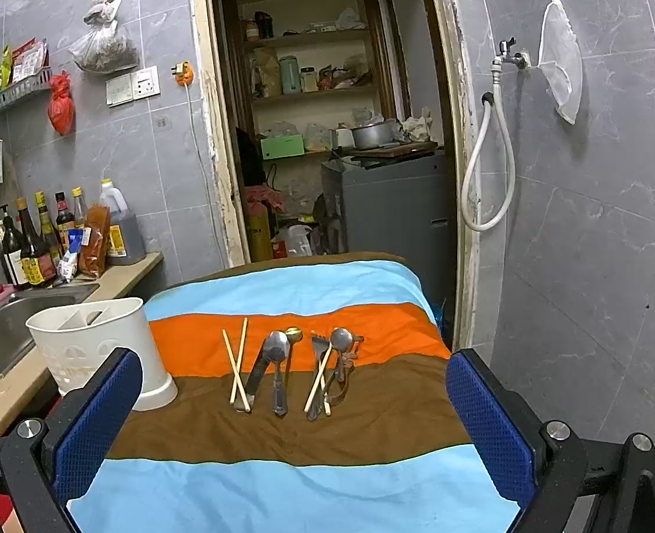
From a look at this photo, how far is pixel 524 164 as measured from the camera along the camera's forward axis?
856 millimetres

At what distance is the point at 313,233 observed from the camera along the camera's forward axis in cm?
204.3

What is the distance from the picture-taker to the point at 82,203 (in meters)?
0.91

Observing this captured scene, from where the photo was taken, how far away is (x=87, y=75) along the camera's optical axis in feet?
2.59

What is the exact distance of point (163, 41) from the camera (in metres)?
0.79

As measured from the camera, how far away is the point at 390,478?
277 mm

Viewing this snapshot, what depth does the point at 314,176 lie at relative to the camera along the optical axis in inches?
86.04

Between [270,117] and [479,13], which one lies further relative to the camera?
[270,117]

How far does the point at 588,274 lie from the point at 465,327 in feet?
1.90

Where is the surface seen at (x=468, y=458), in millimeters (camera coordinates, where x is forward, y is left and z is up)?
(282, -133, -176)

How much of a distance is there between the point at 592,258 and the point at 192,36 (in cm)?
113.9

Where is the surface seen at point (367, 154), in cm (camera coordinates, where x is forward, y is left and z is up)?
(151.4, -17.8, 48.3)

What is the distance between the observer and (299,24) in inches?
75.89

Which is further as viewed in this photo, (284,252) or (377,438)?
(284,252)

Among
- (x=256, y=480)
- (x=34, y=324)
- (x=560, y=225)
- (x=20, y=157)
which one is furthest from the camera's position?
(x=20, y=157)

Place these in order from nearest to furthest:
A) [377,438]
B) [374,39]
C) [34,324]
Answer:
[377,438] < [34,324] < [374,39]

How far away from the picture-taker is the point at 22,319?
0.74 meters

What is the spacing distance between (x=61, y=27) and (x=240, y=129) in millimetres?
1228

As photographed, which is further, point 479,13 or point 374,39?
point 374,39

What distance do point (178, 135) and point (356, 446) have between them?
0.90 meters

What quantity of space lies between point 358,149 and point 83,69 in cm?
124.0

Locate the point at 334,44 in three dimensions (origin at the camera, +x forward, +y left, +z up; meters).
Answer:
(2.001, -0.078, 1.411)

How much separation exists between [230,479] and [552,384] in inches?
35.00
